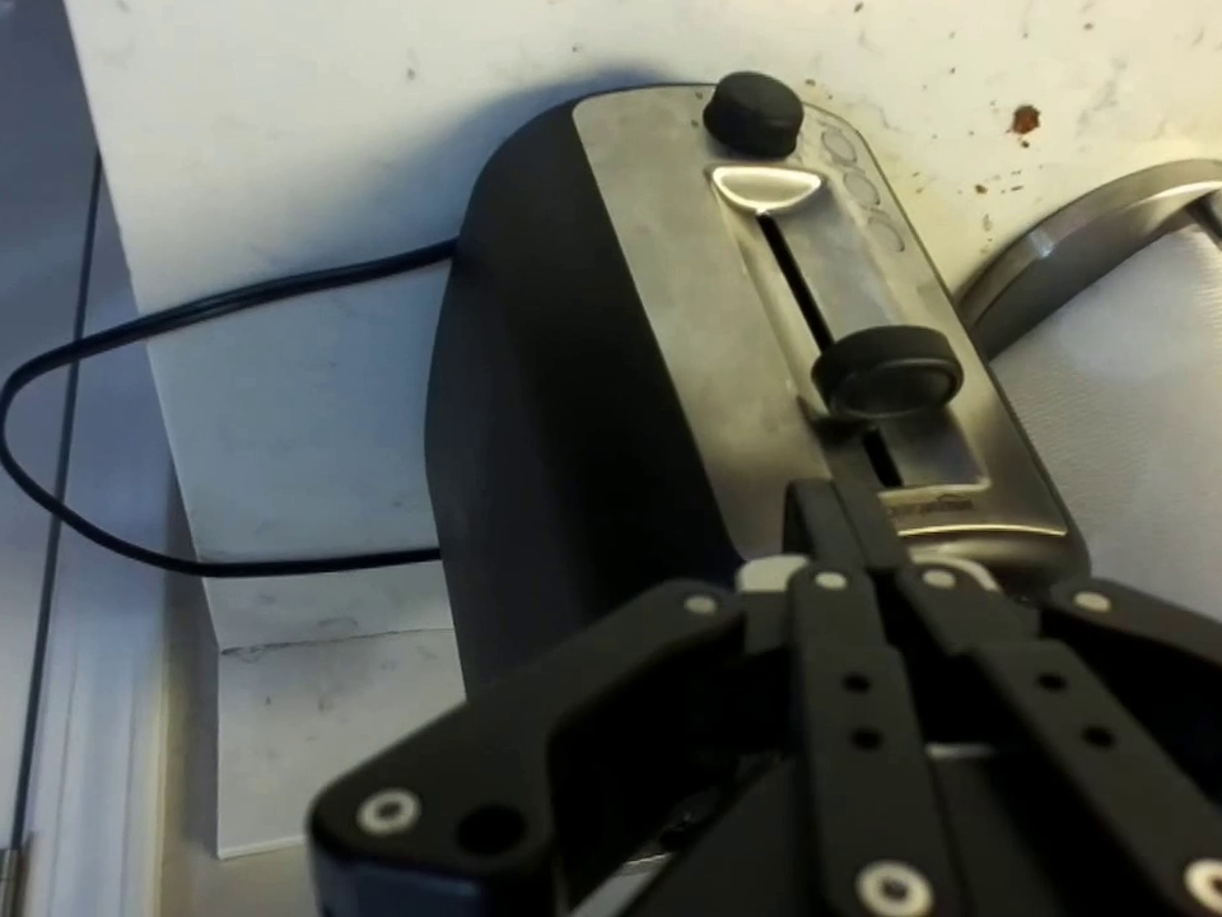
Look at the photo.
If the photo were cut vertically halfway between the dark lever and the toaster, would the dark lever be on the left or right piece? right
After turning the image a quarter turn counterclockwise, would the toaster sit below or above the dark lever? below
